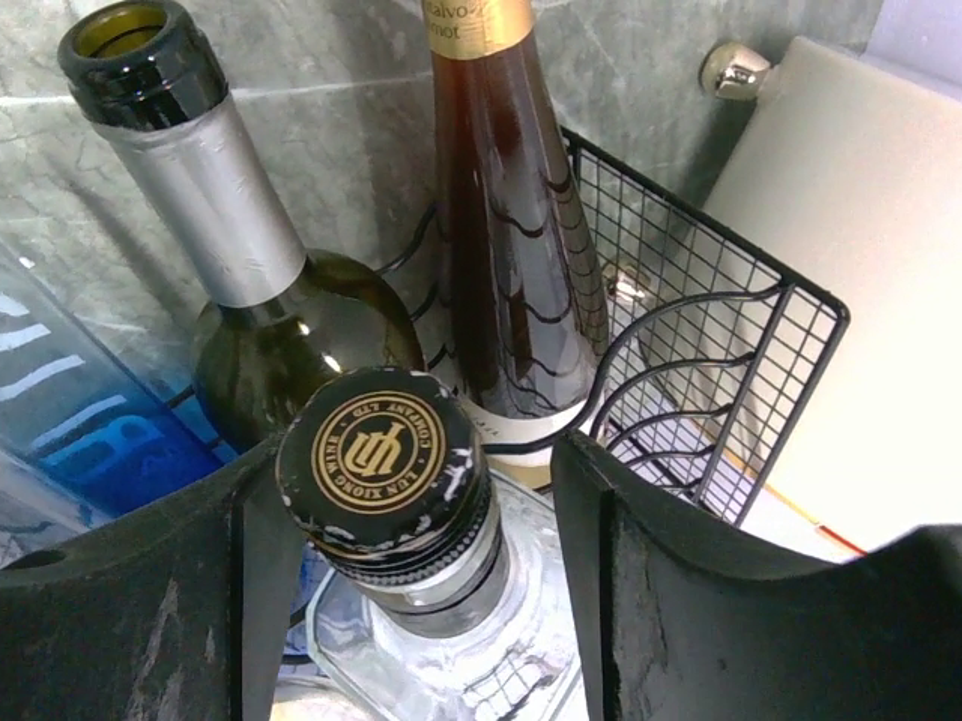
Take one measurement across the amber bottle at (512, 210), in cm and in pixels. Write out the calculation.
Real span ≈ 4.9 cm
Opposite edges: (442, 224), (580, 198)
Apparent span = √((580 - 442)² + (224 - 198)²) = 140 px
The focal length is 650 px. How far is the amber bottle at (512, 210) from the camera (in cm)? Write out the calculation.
Depth = focal length × real span / apparent span = 650 × 4.9 / 140 = 22.8 cm
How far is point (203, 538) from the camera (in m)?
0.084
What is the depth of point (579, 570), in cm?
11.1
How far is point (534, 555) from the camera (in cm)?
16.0
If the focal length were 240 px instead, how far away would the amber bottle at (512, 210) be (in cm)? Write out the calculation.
Depth = focal length × real span / apparent span = 240 × 4.9 / 140 = 8.4 cm
